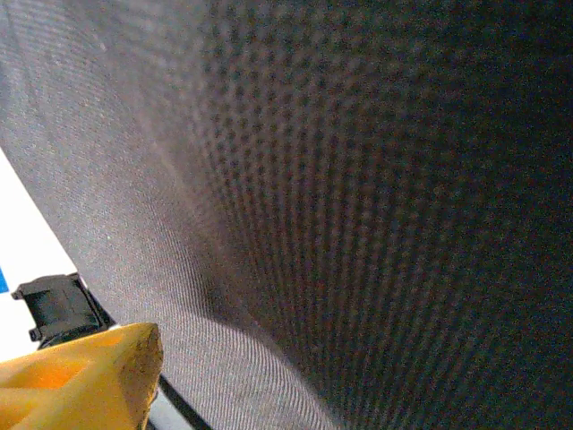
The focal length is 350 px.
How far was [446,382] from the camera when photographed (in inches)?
2.54

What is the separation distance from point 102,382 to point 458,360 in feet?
0.217

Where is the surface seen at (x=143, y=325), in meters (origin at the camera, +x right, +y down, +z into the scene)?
(-0.035, 0.028, 0.087)

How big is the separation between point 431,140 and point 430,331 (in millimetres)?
33

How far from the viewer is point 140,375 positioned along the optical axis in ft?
0.271

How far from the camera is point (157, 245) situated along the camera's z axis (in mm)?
100

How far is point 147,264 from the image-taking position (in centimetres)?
10.7

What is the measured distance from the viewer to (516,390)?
0.060 m

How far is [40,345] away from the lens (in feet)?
1.110

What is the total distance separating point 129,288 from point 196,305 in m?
0.032

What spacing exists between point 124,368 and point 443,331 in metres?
0.065

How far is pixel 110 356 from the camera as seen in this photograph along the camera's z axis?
0.235 ft

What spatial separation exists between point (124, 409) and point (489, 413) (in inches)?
2.87

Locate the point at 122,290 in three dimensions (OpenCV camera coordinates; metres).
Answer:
(-0.057, 0.027, 0.123)

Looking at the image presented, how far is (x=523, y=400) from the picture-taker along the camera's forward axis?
5.7 centimetres

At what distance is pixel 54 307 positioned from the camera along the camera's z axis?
14.22 inches

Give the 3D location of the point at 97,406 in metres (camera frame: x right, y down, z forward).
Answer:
(-0.035, 0.036, 0.065)

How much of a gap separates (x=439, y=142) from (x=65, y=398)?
7.2 centimetres
